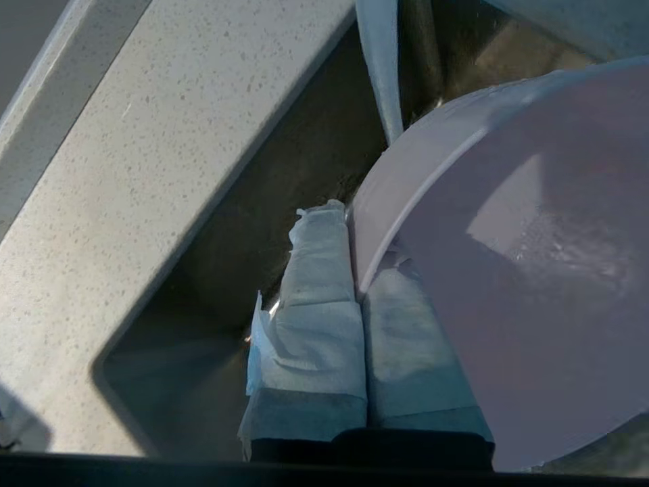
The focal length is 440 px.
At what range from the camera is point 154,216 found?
0.338 m

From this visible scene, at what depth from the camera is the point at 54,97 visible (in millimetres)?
346

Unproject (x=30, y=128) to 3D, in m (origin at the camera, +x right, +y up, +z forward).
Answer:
(-0.241, 0.095, 0.347)

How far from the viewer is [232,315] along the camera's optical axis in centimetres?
47.8

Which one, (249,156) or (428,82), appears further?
(428,82)

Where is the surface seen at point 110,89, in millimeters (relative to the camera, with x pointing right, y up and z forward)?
(-182, 130, 363)

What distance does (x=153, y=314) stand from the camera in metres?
0.365

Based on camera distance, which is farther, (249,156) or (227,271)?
(227,271)

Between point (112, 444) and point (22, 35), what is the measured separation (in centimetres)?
31.7

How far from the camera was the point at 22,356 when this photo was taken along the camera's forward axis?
377 millimetres

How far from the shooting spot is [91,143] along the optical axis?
365 mm

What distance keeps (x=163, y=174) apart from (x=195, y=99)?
0.063m

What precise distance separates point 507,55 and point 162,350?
38.0 centimetres

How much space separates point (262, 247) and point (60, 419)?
8.95 inches

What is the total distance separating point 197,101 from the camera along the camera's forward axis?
0.331 metres

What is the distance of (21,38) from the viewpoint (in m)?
0.312
